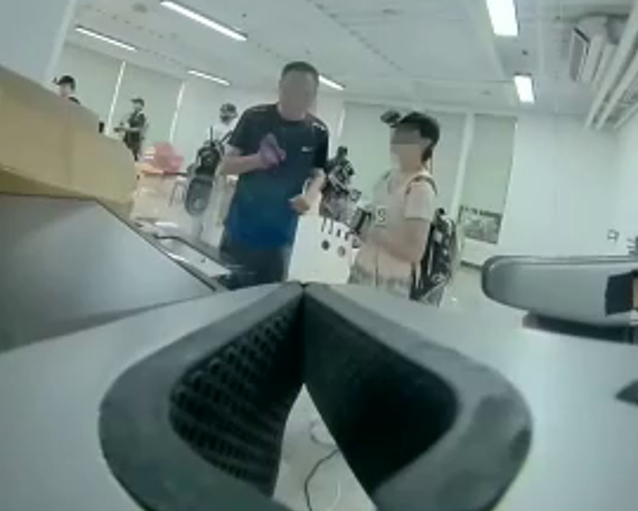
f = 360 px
[INFO] camera-to-pixel (254, 81) distance: 4.6 m
[INFO] distance from camera to pixel (521, 27): 2.4 m
[INFO] camera depth of pixel (400, 102): 4.6 m
[INFO] farthest of pixel (556, 53) and pixel (521, 199): pixel (521, 199)
